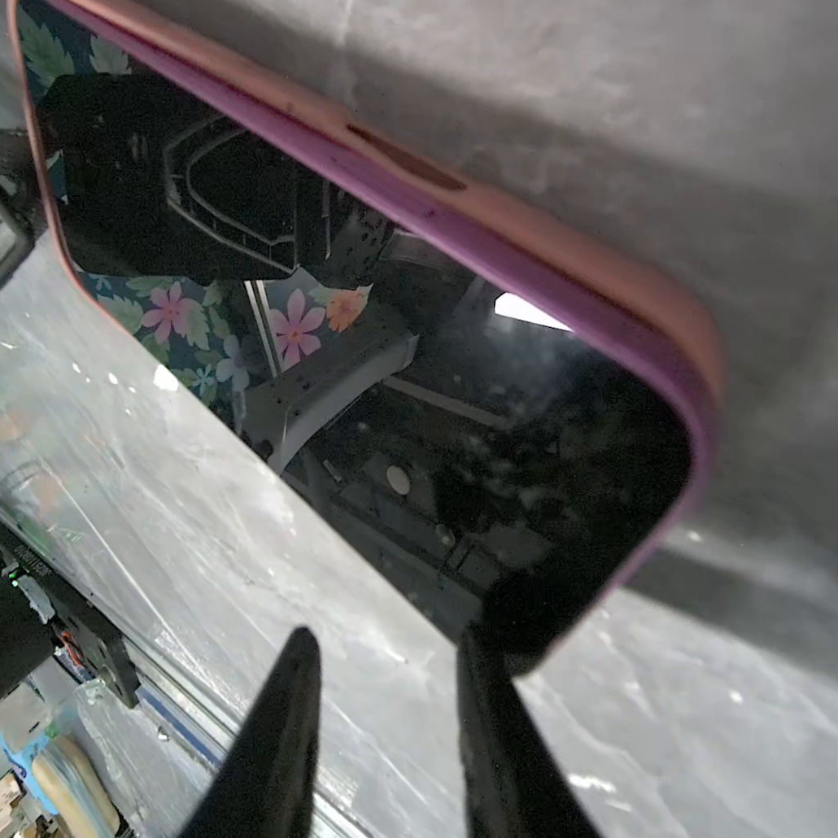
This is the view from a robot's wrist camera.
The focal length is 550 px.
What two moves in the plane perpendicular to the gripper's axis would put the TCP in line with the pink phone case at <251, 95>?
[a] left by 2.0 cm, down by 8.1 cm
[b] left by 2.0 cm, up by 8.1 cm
b
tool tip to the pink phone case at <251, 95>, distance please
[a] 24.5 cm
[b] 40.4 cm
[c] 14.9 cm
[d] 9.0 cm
d
